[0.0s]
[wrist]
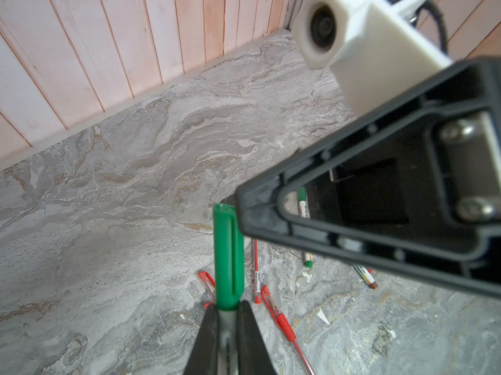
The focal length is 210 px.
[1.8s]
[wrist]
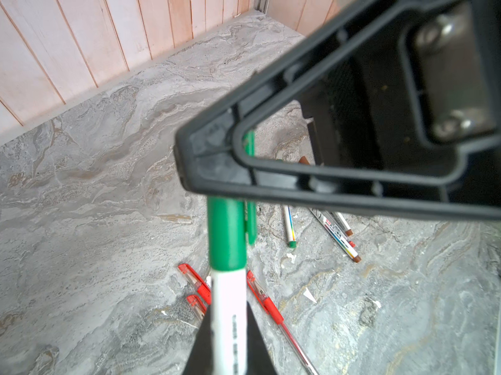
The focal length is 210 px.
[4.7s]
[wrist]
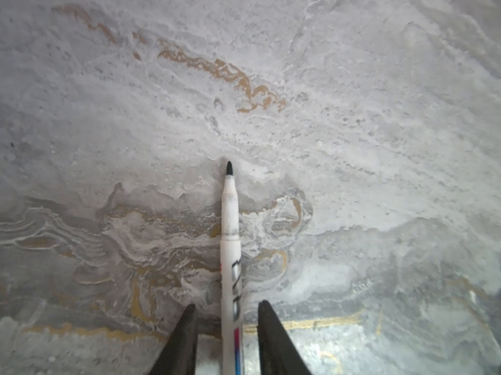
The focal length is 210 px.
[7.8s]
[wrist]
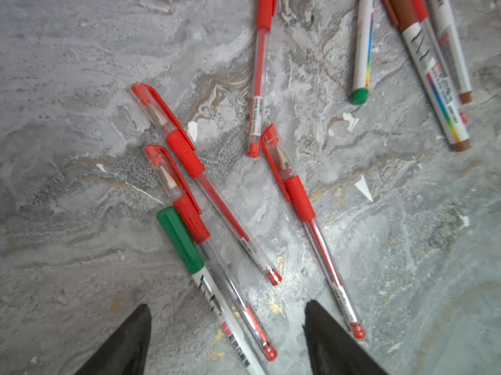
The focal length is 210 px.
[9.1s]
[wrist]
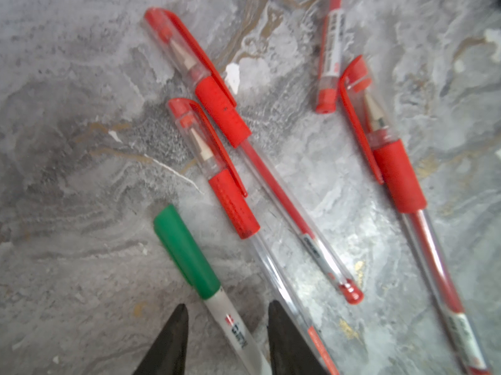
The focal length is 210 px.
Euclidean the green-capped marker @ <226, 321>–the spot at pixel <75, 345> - 76mm.
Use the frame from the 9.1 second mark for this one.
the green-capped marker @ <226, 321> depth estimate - 95mm.
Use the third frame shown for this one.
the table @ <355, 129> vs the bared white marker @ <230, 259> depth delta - 34mm.
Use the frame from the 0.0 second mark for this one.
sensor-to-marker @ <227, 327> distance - 78mm.
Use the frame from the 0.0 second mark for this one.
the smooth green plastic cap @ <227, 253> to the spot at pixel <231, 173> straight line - 295mm.
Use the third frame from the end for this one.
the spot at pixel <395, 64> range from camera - 138mm.
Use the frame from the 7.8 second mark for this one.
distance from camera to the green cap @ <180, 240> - 121mm.
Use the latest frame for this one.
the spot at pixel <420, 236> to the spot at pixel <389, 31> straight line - 85mm.
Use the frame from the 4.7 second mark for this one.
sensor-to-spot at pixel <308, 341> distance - 109mm.
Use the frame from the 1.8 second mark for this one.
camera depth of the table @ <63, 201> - 266mm.
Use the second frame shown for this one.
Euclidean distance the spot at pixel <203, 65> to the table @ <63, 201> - 364mm.
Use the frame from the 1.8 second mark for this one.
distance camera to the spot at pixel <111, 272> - 240mm.
